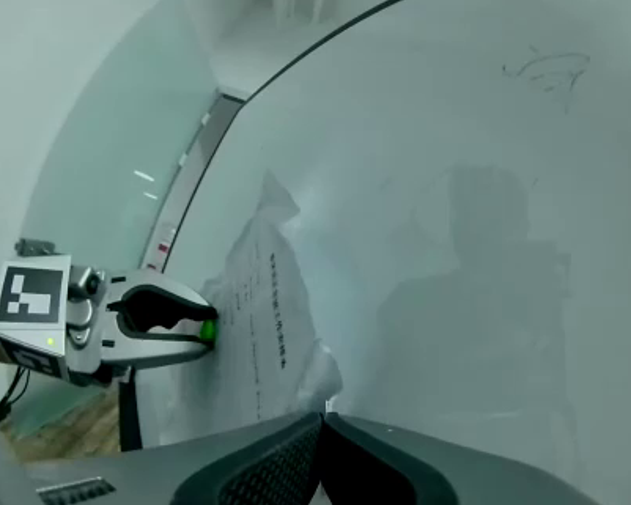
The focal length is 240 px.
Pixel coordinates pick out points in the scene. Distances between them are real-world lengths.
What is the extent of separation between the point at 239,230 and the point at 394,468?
0.25m

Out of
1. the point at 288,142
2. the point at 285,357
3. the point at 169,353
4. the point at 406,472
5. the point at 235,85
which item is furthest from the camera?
the point at 235,85

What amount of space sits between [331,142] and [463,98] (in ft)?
0.34

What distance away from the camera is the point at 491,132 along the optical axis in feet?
0.31

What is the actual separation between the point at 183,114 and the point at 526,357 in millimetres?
1812

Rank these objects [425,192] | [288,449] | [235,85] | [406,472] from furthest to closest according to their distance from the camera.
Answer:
[235,85]
[425,192]
[288,449]
[406,472]

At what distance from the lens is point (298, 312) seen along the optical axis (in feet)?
0.46

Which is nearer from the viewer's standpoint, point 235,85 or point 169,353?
point 169,353

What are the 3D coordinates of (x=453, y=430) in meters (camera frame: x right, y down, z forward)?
(0.059, 0.073, 0.073)

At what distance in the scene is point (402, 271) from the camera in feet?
0.38

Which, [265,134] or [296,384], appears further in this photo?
[265,134]

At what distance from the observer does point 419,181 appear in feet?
0.38

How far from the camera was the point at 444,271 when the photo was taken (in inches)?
4.01

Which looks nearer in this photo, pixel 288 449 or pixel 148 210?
pixel 288 449

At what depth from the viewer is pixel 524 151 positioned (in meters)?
0.08

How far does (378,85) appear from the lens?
17.8 centimetres

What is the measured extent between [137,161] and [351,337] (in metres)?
1.56

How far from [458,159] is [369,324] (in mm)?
91

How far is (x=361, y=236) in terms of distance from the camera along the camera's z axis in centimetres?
12.9

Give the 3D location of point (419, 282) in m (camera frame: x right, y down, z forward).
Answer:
(0.050, 0.013, 0.107)

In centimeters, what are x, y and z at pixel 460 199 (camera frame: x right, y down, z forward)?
(6.3, -2.5, 9.5)

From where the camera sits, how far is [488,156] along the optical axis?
9.1 cm

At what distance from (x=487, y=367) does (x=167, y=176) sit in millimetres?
1781
